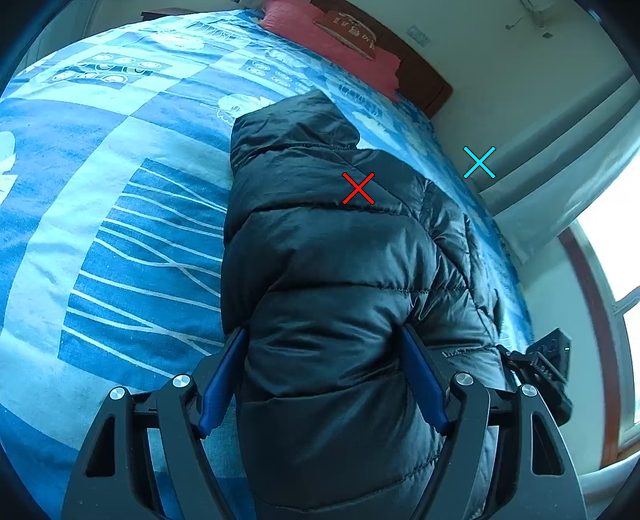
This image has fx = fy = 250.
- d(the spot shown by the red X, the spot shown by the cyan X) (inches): 44.5
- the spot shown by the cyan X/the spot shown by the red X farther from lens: spot shown by the cyan X
